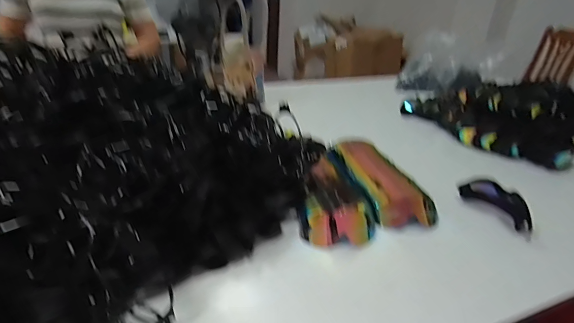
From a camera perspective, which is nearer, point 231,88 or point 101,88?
point 101,88

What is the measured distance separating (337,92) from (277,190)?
1165 millimetres

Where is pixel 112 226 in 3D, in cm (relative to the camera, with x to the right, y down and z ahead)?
(-22.6, 8.5, 45.8)

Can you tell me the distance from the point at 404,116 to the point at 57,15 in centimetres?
116.5

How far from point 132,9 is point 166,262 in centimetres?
106.2

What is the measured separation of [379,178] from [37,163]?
22.54 inches

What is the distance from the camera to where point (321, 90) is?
67.68 inches

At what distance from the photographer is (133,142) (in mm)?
531

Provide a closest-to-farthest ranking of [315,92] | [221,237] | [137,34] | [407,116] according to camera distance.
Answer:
[221,237] → [407,116] → [137,34] → [315,92]

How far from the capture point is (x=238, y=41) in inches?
44.25

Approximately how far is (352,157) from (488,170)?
0.411 meters

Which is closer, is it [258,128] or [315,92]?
[258,128]

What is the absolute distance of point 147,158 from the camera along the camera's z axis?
0.521 meters

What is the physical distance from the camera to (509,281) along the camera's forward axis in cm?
114.1

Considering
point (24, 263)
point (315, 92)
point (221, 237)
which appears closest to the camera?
point (24, 263)

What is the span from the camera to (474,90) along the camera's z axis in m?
1.152

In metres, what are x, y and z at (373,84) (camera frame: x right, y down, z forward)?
(0.386, -0.343, 1.576)

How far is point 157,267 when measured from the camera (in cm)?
47.5

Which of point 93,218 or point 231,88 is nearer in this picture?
point 93,218

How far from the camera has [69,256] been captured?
1.396 ft

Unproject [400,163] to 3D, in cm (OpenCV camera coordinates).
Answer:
(39.1, 0.6, 121.8)

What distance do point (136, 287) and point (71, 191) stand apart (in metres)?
0.149

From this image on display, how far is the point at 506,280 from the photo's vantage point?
3.752 feet
